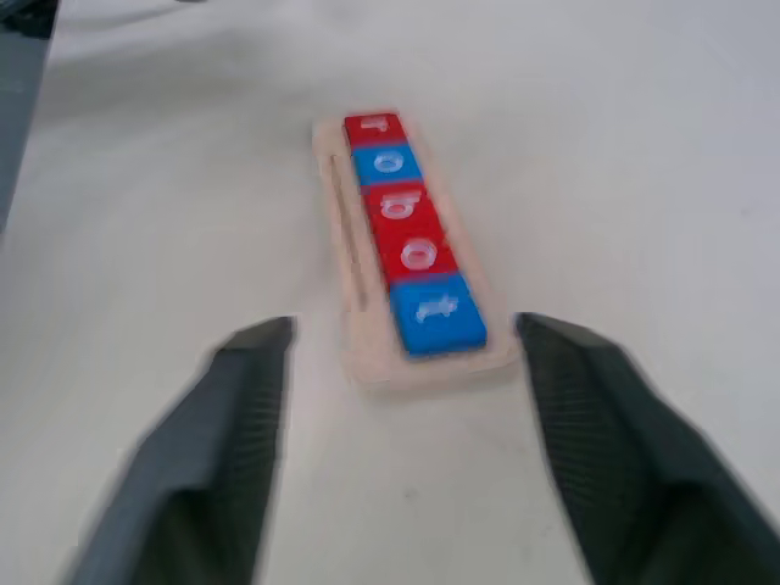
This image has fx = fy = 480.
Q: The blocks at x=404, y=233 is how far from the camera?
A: The depth is 20.4 centimeters.
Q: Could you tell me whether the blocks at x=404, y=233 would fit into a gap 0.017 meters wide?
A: no
